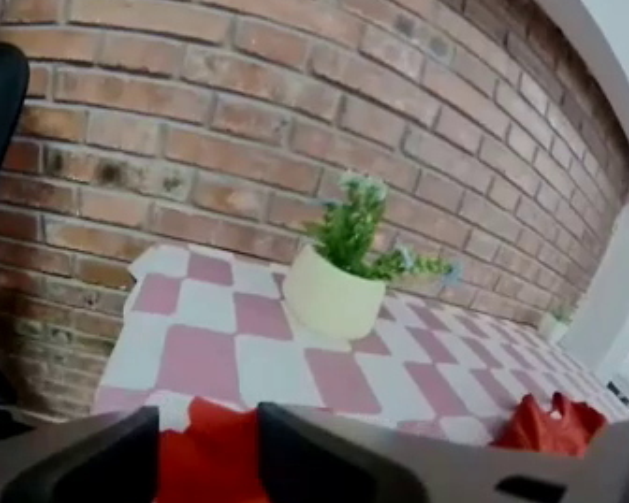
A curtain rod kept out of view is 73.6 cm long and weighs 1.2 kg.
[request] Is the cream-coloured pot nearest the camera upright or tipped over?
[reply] Upright
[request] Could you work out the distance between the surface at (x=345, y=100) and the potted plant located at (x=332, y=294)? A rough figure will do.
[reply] 0.30 meters
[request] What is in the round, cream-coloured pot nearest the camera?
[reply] Plant
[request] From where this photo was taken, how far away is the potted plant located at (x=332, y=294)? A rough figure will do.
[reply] 0.32 meters
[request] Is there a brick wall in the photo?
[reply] Yes, there is.
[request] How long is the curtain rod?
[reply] The curtain rod is 73.6 cm long.
